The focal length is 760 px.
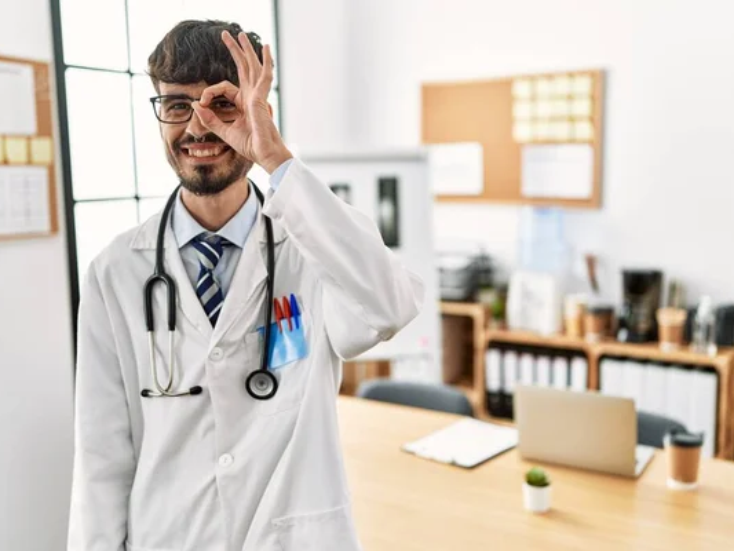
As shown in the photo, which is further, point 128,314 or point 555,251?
point 555,251

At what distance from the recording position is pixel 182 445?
135 cm

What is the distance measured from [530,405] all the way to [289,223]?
4.15ft

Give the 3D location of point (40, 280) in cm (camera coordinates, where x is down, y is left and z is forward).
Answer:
(2, 117, 273)

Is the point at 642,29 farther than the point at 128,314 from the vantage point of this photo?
Yes

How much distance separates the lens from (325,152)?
3758mm

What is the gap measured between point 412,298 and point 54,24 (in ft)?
7.14

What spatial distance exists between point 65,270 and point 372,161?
5.04 feet

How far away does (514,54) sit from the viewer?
403 cm

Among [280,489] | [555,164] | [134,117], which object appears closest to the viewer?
[280,489]

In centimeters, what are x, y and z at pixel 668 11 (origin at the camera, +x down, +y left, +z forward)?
(-125, -143, 359)

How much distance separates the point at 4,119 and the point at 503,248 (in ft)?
8.43

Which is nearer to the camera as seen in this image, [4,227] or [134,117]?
[4,227]

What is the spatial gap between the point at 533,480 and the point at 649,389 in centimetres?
186

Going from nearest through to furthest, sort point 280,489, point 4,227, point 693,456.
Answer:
point 280,489 < point 693,456 < point 4,227

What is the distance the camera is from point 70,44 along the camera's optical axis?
292cm

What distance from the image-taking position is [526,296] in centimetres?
392

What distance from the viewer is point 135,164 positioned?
3.28m

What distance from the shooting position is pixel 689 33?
11.7 ft

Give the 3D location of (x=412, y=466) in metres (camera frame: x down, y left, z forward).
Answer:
(0.56, -0.13, 2.24)

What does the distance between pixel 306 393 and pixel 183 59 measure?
23.8 inches

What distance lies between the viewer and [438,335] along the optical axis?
3722 millimetres

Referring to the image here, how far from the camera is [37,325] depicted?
2.73m
